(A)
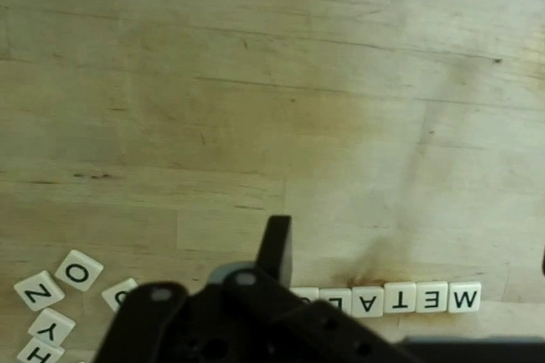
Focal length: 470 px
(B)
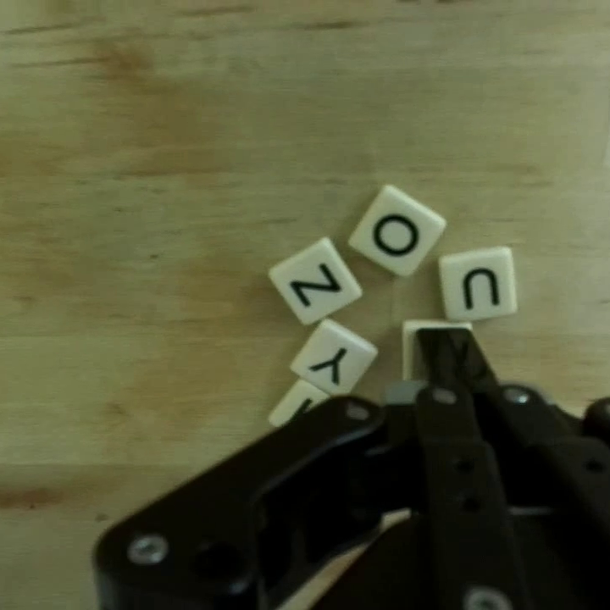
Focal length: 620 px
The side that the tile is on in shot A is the left.
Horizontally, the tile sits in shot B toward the right.
